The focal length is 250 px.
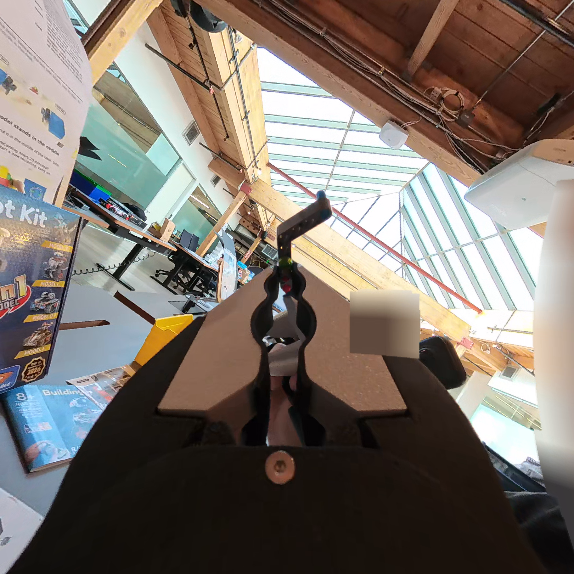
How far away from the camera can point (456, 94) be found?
222.5cm

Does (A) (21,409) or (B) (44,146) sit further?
(B) (44,146)

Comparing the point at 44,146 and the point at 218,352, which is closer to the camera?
the point at 218,352

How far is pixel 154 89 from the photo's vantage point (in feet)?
14.46

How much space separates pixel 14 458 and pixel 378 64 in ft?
10.13

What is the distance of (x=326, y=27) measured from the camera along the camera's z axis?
2.20 meters

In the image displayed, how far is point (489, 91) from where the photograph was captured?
2.19 m

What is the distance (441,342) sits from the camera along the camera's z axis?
222 mm

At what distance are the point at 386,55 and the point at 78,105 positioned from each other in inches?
113.06

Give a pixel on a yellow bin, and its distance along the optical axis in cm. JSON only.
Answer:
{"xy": [162, 334], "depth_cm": 53.5}

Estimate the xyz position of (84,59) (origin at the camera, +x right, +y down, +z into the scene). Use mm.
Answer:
(-300, -335, 383)

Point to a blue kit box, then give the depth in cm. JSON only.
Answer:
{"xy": [15, 282], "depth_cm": 27.2}

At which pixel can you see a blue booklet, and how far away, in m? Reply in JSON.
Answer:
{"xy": [51, 423], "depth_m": 0.306}

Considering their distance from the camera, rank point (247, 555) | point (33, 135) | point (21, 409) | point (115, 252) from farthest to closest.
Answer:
point (115, 252), point (33, 135), point (21, 409), point (247, 555)

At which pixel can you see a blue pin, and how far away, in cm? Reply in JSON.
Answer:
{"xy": [321, 195], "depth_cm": 11.6}

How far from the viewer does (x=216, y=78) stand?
13.863 feet

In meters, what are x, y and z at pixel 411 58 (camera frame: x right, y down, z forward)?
(1.006, -1.829, 2.068)

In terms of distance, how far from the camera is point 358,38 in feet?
7.51

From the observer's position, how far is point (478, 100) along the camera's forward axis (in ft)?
7.30

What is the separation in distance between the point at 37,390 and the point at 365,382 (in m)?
0.45

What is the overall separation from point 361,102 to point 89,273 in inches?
129.03

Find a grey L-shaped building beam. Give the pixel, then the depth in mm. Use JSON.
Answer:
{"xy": [289, 237], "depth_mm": 126}
